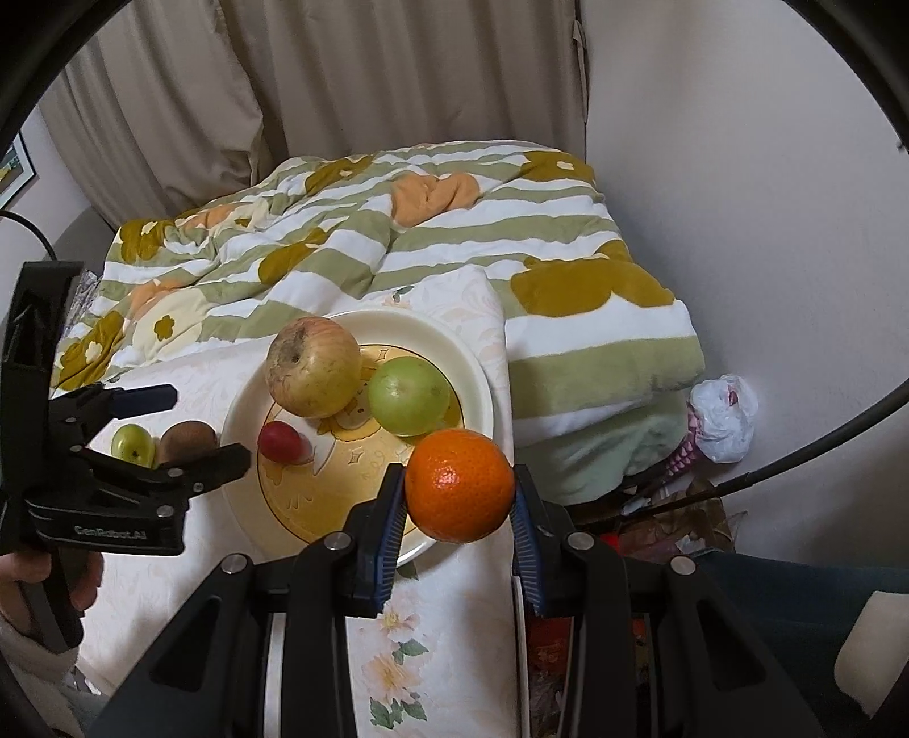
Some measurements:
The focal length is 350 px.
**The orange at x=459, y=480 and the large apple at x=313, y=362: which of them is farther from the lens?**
large apple

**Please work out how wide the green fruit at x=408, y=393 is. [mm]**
51

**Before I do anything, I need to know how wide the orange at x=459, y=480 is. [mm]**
34

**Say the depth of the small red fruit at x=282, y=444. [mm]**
221

